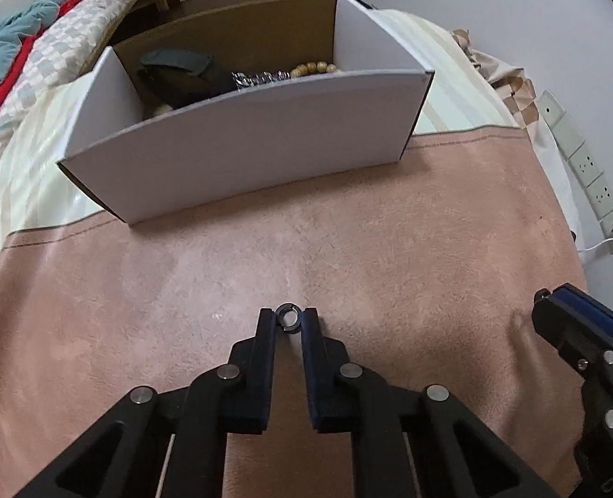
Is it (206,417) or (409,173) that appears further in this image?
(409,173)

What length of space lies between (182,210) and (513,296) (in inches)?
8.05

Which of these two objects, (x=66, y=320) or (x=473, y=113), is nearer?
(x=66, y=320)

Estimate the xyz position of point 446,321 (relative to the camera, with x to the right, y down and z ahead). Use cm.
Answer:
(7.3, 3.8, 13.1)

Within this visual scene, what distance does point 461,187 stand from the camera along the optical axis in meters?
0.160

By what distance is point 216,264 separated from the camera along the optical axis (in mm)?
142

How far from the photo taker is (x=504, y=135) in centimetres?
18.1

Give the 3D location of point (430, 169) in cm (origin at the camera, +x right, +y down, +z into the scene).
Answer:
(8.0, -5.0, 16.5)

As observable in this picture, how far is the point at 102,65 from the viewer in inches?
4.58

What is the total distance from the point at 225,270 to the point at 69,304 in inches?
4.37

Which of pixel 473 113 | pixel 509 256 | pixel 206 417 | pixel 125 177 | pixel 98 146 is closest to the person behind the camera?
pixel 206 417

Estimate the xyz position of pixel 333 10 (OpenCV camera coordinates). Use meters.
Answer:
(0.025, -0.177, 0.154)

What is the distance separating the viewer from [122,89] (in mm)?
144

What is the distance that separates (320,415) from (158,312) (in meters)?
0.105

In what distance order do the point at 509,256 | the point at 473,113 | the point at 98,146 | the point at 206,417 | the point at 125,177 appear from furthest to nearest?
the point at 473,113, the point at 509,256, the point at 125,177, the point at 98,146, the point at 206,417

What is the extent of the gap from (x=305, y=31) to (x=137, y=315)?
225 millimetres

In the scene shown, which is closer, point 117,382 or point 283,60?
point 117,382

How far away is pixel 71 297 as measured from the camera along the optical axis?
0.429 ft

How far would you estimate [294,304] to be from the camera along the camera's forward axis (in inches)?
5.31

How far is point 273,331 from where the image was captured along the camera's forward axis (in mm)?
105

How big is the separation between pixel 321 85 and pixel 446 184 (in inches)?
4.15

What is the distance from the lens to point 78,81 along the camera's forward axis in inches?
8.86

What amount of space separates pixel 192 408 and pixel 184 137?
10.1 centimetres
